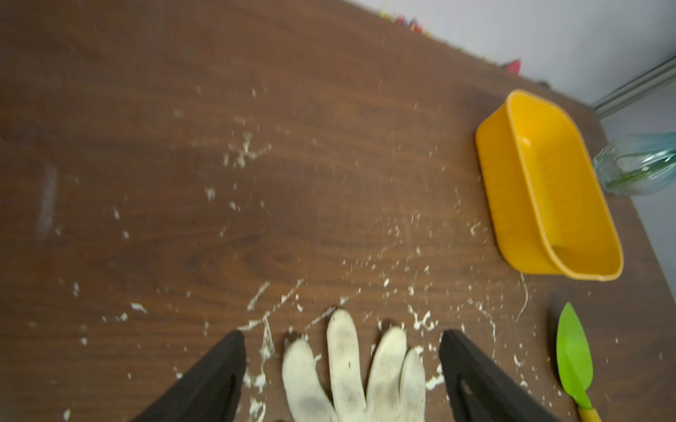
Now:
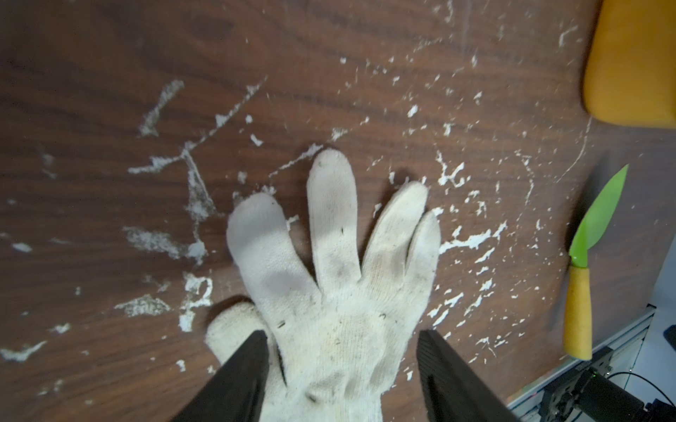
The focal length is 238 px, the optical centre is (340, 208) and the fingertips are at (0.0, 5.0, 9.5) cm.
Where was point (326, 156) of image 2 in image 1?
[337, 314]
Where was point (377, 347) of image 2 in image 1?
out of view
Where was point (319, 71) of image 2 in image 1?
[332, 269]
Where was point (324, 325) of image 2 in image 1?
out of view
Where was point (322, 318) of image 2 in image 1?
out of view
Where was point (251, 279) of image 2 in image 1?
[292, 401]
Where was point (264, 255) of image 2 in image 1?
[300, 384]
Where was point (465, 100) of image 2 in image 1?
[419, 272]
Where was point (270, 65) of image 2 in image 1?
[309, 270]
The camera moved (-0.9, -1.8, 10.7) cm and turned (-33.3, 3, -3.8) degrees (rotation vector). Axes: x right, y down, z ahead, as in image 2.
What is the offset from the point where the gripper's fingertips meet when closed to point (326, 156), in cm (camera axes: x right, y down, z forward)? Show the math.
Match in image 1: (337, 314)
Lens distortion: small, but non-square pixels can throw off triangulation
Depth ≈ 12.3 cm
Right of the camera ≈ -0.7 cm
Down from the camera ≈ -2.5 cm
Offset = (right, down, depth) - fingertips = (-0.7, -2.5, 12.3) - (0.0, 5.0, 9.5) = (-0.7, -7.5, 2.8) cm
If I closed now, would that point be between the fingertips? no
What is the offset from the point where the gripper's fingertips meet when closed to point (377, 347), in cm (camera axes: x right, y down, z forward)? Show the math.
Match in image 1: out of view, so can't triangulate
Depth ≈ 16.3 cm
Right of the camera ≈ 2.5 cm
Down from the camera ≈ 9.0 cm
Offset = (right, down, depth) - fingertips = (2.5, 9.0, 16.3) - (0.0, 5.0, 9.5) = (2.5, 4.0, 6.8) cm
If I closed now, would that point be between the fingertips? no
